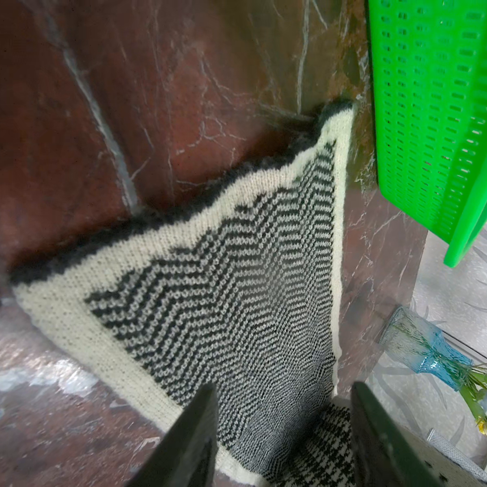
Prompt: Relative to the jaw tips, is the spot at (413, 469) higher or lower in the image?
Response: Lower.

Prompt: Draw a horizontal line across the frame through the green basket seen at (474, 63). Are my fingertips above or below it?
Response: Below.

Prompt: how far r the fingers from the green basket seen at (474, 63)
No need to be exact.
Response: 16 centimeters.

